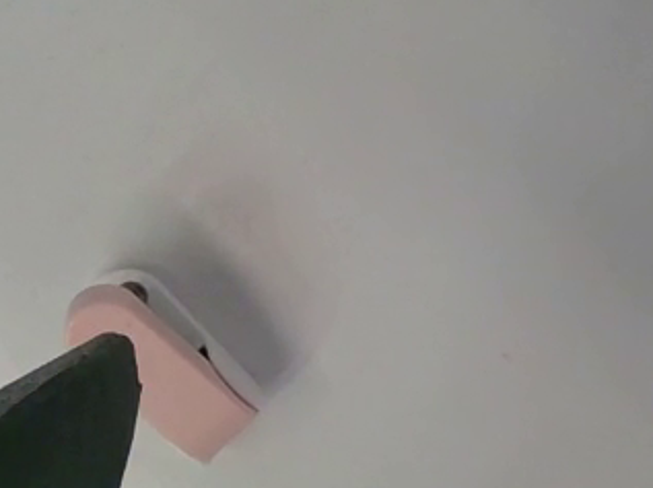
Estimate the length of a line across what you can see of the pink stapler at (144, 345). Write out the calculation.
Physical size ≈ 6.1 cm
Edge pixels: (88, 289), (235, 436)
Size in the image = √((235 - 88)² + (436 - 289)²) = 208 px
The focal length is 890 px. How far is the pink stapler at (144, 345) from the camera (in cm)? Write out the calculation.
Depth = focal length × physical size / size in the image = 890 × 6.1 / 208 = 26.1 cm
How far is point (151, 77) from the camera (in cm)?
28.4
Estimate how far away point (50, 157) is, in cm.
28.2
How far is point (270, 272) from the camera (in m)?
0.290
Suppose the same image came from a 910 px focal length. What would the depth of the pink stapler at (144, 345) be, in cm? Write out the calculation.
Depth = focal length × physical size / size in the image = 910 × 6.1 / 208 = 26.7 cm
